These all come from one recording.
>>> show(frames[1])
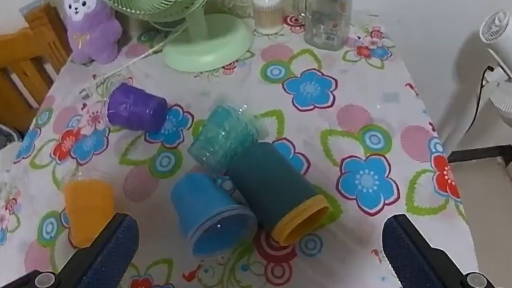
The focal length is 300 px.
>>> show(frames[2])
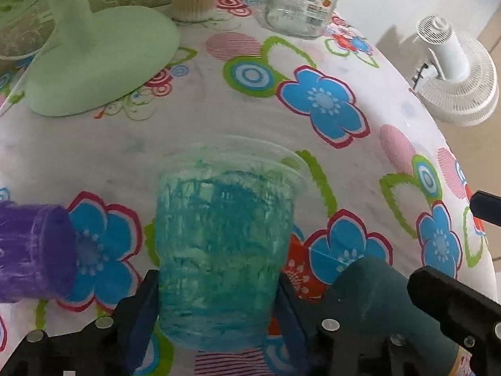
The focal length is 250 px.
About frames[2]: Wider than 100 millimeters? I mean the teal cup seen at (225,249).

No.

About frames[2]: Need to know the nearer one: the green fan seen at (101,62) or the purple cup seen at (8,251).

The purple cup is nearer.

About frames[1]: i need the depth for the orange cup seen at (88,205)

Looks like 291 millimeters.

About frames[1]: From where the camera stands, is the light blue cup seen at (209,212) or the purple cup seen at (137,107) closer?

I'd say the light blue cup.

